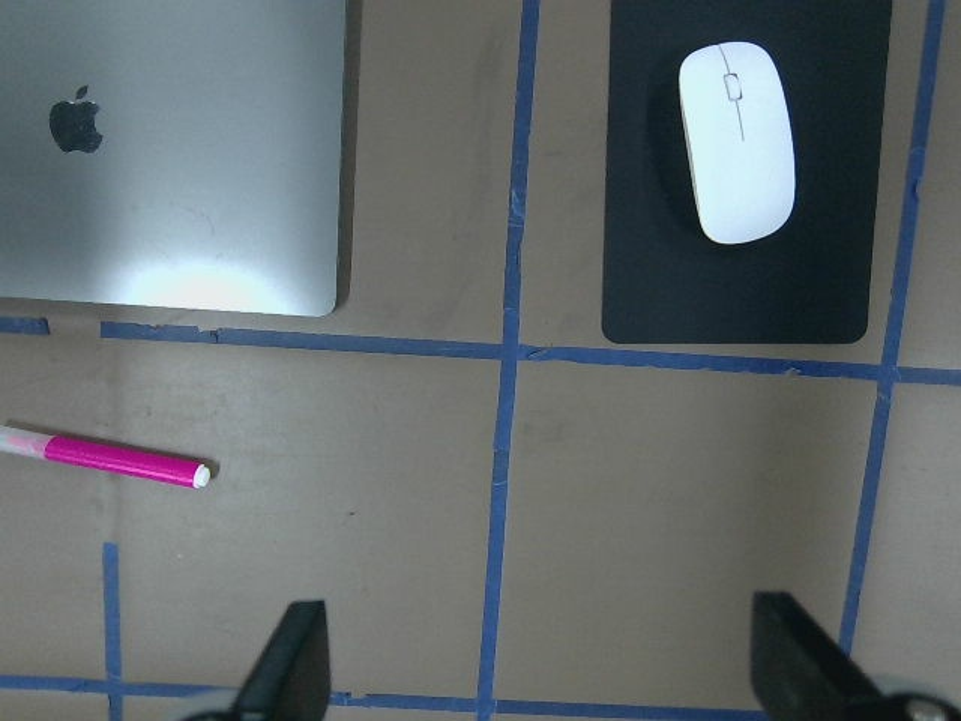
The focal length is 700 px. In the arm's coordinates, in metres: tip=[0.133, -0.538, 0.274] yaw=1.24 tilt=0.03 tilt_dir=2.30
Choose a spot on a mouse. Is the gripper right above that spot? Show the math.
Mouse: pixel (736, 116)
Going straight down, the gripper lands at: (497, 415)
Offset right in the image ~ 0.135 m
Offset up in the image ~ 0.172 m
Image right, in the arm's axes = (cos(yaw), sin(yaw)) = (cos(1.24), sin(1.24)) = (0.325, 0.946)
Image up, in the arm's axes = (-sin(yaw), cos(yaw)) = (-0.946, 0.325)
Move = offset right * image right + offset up * image up = 0.135 * (0.325, 0.946) + 0.172 * (-0.946, 0.325) = (-0.119, 0.184) m
New position = tip + move = (0.133, -0.538) + (-0.119, 0.184) = (0.014, -0.354) m
Distance to move = sqrt((-0.119)**2 + 0.184**2) = 0.219 m
Lined up (within 0.02 m)? 0.219 >= 0.02, so no
